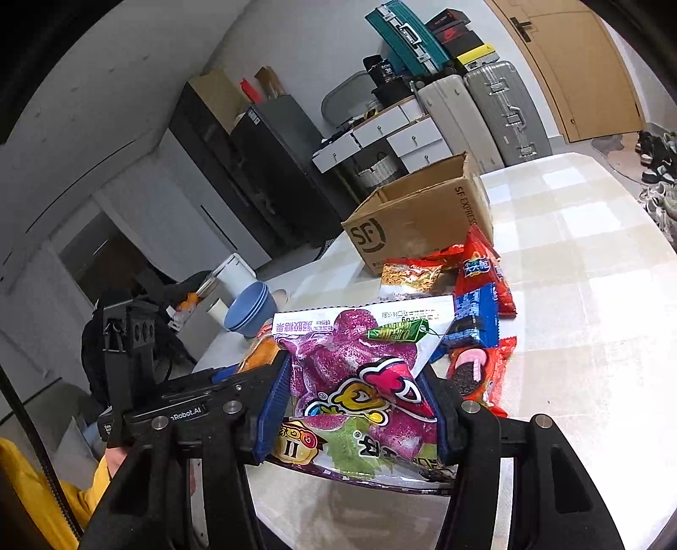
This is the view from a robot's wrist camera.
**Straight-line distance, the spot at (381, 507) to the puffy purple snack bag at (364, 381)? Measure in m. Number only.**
0.16

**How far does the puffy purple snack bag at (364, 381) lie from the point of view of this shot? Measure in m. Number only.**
0.10

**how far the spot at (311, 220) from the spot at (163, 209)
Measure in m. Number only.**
2.34

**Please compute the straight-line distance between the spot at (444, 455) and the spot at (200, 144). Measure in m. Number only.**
3.61

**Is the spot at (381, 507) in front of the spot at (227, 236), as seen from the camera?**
yes

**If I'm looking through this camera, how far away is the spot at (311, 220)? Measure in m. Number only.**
2.68

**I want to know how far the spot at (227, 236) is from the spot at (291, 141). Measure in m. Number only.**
1.87

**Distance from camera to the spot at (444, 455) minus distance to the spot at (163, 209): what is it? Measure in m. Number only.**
-2.84

